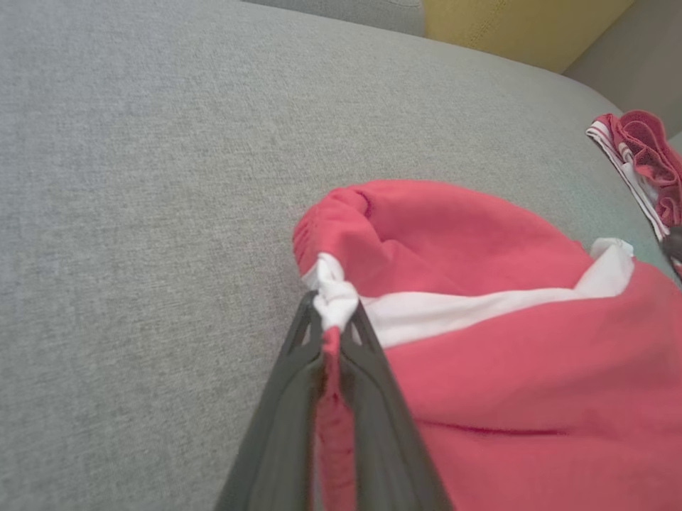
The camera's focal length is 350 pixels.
Query: Estimate the distance from the camera to the spot at [195, 35]. Answer in a sentence.
Result: The camera sees the spot at [195, 35] at a depth of 21.3 cm.
Query: Seen from the camera, which is farther off, the spot at [203, 70] or the spot at [153, 366]? Answer in a sentence.
Result: For the spot at [203, 70] versus the spot at [153, 366], the deeper object is the spot at [203, 70].
Query: Give me the depth of the spot at [597, 30]. Answer in a sentence.
Result: From the viewpoint of this photo, the spot at [597, 30] is 61.8 cm away.
